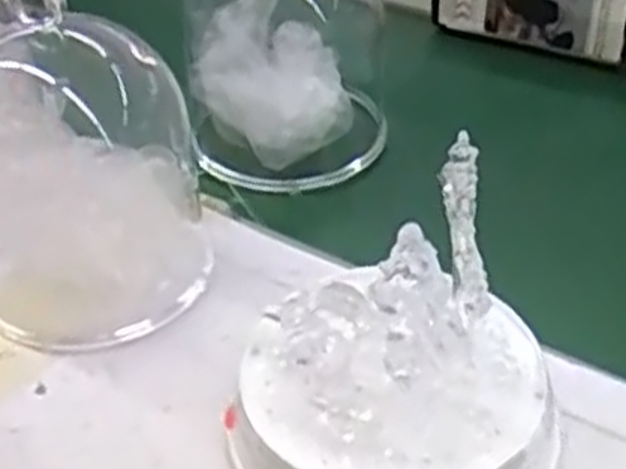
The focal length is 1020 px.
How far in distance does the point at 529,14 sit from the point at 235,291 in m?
0.330

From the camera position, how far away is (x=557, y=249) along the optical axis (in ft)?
2.674

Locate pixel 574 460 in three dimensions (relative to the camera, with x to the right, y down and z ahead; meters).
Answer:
(0.117, 0.101, 0.462)

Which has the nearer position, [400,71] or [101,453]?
[101,453]

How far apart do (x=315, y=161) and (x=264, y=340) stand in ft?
0.609

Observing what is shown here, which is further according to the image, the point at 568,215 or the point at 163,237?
the point at 568,215

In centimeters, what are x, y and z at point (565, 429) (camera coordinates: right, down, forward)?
(11.6, 8.9, 47.4)

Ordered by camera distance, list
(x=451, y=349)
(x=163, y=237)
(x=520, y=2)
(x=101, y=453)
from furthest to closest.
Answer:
1. (x=520, y=2)
2. (x=163, y=237)
3. (x=101, y=453)
4. (x=451, y=349)

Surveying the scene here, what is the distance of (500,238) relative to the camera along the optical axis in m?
0.828

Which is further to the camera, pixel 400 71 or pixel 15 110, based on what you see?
pixel 400 71

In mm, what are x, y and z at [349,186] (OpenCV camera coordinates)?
(23, -31, 652)

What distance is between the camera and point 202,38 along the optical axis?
2.053ft

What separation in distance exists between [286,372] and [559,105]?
38.3 centimetres

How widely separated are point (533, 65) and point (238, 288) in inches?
13.03

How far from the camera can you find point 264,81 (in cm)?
62.6

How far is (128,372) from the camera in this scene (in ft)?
1.685

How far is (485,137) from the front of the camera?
775mm

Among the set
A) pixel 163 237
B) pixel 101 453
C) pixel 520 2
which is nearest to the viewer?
pixel 101 453

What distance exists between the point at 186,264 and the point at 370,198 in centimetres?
16.5

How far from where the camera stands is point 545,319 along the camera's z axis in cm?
84.4

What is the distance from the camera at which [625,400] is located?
1.616 feet

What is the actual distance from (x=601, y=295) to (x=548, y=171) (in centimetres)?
11.5

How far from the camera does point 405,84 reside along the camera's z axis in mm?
773
